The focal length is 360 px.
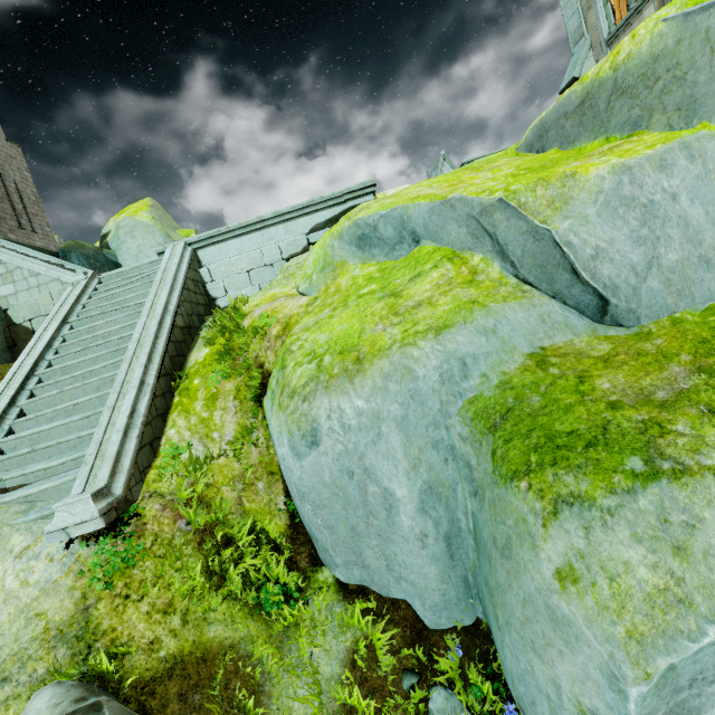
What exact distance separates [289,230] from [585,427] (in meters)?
8.74

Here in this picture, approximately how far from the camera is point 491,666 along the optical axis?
356cm

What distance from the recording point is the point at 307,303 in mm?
6621

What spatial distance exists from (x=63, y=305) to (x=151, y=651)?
813cm

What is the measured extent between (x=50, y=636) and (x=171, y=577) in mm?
1122

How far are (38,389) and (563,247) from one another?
8.74 metres

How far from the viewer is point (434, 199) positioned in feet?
17.6

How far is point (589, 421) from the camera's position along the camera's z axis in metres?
2.91

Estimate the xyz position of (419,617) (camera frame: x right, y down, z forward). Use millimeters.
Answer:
(683, 2859, 3936)

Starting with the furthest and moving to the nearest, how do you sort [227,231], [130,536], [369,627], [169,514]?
[227,231]
[169,514]
[130,536]
[369,627]

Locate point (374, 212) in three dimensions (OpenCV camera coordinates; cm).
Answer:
(32, -265, 654)

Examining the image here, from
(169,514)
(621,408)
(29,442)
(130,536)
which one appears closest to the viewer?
(621,408)

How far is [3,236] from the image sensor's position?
69.9 feet

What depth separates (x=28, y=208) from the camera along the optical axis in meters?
24.0

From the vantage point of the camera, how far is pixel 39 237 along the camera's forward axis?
24125mm

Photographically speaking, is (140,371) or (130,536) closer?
(130,536)

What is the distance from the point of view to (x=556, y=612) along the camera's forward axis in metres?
2.35

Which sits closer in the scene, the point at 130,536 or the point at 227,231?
the point at 130,536

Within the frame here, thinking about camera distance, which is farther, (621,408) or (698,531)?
(621,408)

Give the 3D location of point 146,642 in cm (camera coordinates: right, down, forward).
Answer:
(-213, 289, 362)

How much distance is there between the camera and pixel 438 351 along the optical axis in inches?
146

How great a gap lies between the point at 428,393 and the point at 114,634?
13.1 feet

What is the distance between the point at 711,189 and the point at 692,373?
7.07 ft
